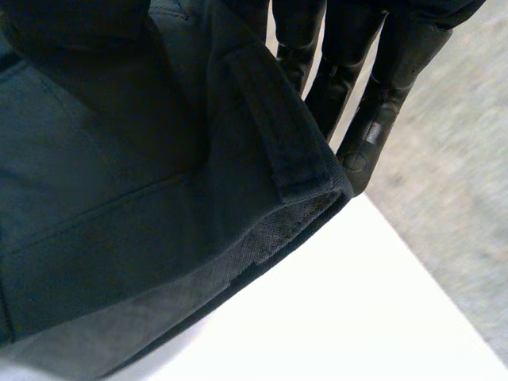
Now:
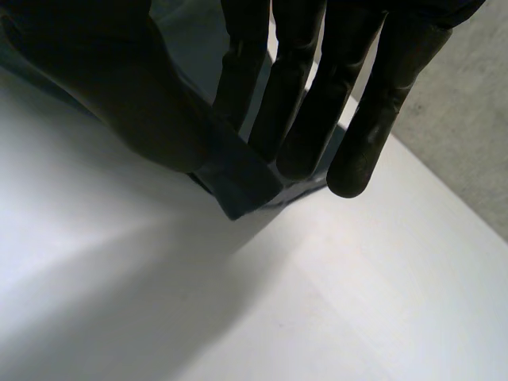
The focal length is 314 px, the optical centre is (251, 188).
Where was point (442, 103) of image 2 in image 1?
[422, 179]
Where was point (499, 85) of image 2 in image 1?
[480, 171]
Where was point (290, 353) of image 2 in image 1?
out of view
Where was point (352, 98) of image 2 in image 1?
hidden
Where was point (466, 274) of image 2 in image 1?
out of view
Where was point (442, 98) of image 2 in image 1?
[422, 174]
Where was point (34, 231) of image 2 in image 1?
out of view
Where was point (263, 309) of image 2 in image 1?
out of view
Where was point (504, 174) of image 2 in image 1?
[478, 261]
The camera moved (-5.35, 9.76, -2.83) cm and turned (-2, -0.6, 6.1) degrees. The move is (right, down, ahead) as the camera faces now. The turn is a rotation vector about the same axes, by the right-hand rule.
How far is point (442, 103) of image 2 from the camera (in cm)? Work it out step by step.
Same point in image 1: (422, 179)
Lens distortion: small
With the camera's turn undone = (422, 179) rotated by (2, 0.6, -6.1) degrees = (424, 149)
Disparity in y = 149 - 103 = 46 px
Pixels from centre = 149 - 188 = -39 px
Depth = (focal length * move down - pixels from centre * move ahead) / disparity = (314 * 9.76 - (-39) * (-2.83)) / 46 = (3064.64 - 110.37) / 46 = 2954.27 / 46 = 64.2 cm
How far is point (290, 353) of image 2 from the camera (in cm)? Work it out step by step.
Same point in image 1: out of view, so can't triangulate
Depth ~ 21.0 cm
